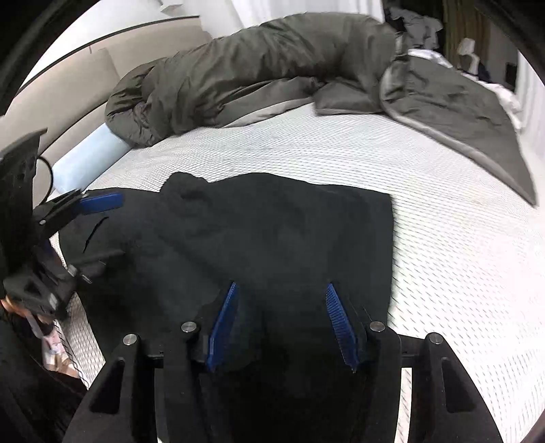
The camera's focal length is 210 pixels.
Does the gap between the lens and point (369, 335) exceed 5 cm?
Yes.
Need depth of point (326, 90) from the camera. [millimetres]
It's roughly 484 mm from the lens.
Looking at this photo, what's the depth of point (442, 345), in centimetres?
About 5.3 cm from the camera.
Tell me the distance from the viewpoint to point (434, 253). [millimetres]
About 174 mm.
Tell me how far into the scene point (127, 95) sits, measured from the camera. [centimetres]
55.6 cm, roughly.
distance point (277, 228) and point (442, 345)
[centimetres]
My estimate is 15.5 cm.
